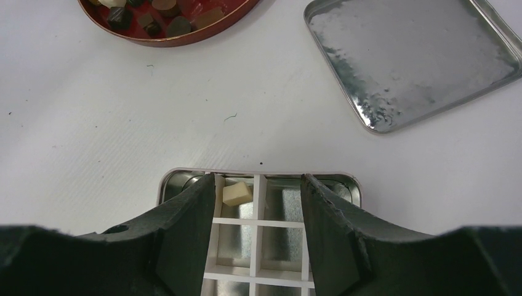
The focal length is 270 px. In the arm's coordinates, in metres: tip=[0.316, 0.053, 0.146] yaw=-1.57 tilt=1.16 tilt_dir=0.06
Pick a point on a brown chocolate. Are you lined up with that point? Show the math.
Brown chocolate: at (214, 15)
Spot straight below the gripper: (275, 199)
Gap right in the image ≈ -0.071 m
Gap up in the image ≈ 0.224 m
Image right, in the arm's axes = (cos(yaw), sin(yaw)) = (cos(-1.57), sin(-1.57)) = (0.001, -1.000)
Image up, in the arm's axes = (-sin(yaw), cos(yaw)) = (1.000, 0.001)
Move = gap right × image right + gap up × image up = -0.071 × (0.001, -1.000) + 0.224 × (1.000, 0.001) = (0.224, 0.071) m
Target = tip + move = (0.316, 0.053) + (0.224, 0.071) = (0.540, 0.124) m
Length of the move = √(0.224² + 0.071²) = 0.235 m
Lined up (within 0.02 m)? 0.235 ≥ 0.02, so no
